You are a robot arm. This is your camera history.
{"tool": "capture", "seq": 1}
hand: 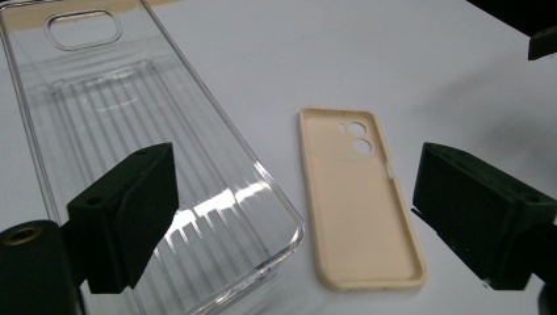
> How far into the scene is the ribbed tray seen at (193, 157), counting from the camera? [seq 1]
Close to 241 mm.
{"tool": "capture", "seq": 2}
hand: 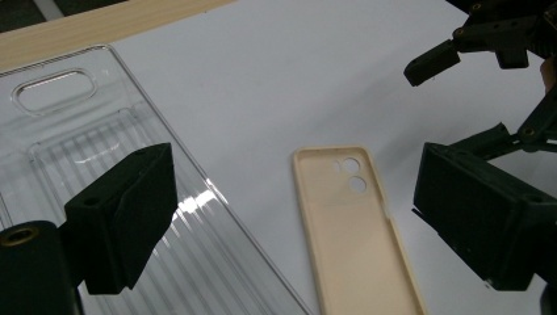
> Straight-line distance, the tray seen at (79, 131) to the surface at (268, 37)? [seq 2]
Roughly 244 mm in a straight line.
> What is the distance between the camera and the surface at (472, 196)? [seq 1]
Roughly 75 mm.
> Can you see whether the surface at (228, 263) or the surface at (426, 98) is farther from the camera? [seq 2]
The surface at (426, 98), I'd say.
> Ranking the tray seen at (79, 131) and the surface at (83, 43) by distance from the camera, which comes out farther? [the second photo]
That would be the surface at (83, 43).
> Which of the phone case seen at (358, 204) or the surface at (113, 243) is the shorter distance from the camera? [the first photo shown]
The surface at (113, 243) is nearer.
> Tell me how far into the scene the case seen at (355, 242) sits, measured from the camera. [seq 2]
It's about 247 mm away.
